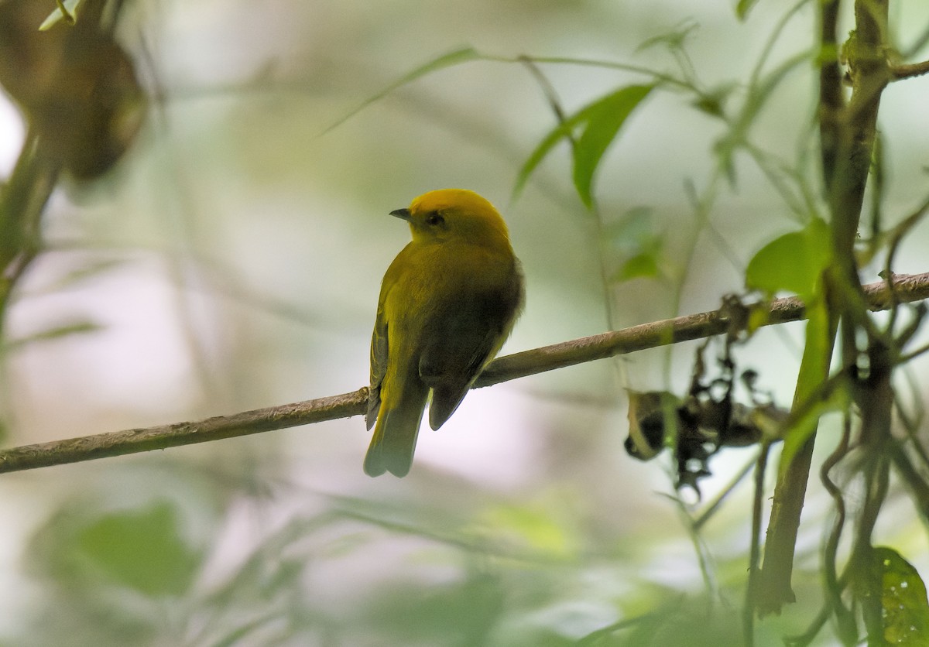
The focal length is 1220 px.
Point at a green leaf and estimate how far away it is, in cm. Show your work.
Location: (412, 77)
Opposite edges: (322, 131), (473, 47)
Size in the image = √((473 − 322)² + (131 − 47)²) = 173 px
Actual size ≈ 5.6 cm
Depth = focal length × actual size / size in the image = 1220 × 5.6 / 173 = 39.5 cm
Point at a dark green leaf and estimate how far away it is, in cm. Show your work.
Location: (589, 139)
Opposite edges: (515, 196), (652, 85)
Size in the image = √((652 − 515)² + (196 − 85)²) = 176 px
Actual size ≈ 5.5 cm
Depth = focal length × actual size / size in the image = 1220 × 5.5 / 176 = 38.1 cm
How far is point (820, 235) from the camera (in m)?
0.356
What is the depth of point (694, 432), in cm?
43.5
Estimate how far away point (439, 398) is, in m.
0.598
